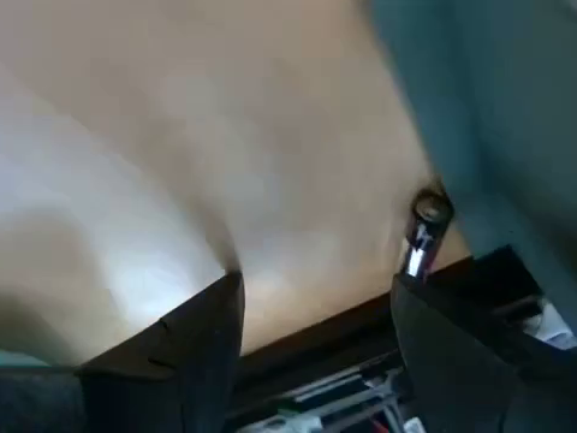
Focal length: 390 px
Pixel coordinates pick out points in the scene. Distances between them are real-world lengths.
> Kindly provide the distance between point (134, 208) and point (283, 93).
Approximately 1.5 in.
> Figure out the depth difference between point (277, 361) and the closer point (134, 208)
About 2.9 in further away.
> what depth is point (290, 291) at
About 5.0 in from the camera.
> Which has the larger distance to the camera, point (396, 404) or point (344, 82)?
Farther: point (396, 404)
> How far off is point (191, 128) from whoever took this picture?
Close to 2.6 in.
